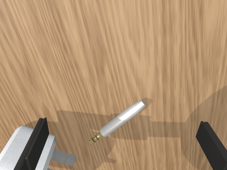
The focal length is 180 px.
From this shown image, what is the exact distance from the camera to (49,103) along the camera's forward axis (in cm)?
11.8

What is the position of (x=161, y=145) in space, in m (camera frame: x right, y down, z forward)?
(0.035, 0.044, 0.137)

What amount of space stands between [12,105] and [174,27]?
108 millimetres

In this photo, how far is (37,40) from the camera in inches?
3.80

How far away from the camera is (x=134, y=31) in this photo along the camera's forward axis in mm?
94

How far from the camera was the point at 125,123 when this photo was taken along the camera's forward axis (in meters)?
0.127

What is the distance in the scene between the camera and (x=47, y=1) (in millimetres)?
87

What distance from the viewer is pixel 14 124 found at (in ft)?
0.416

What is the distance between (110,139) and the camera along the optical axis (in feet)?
0.440

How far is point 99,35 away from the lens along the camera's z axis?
0.314 ft

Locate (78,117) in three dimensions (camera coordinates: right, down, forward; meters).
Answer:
(-0.024, 0.022, 0.124)

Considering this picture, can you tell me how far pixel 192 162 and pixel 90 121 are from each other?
0.289ft

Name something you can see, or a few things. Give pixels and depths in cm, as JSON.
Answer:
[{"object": "plug", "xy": [119, 120], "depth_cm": 11.7}]
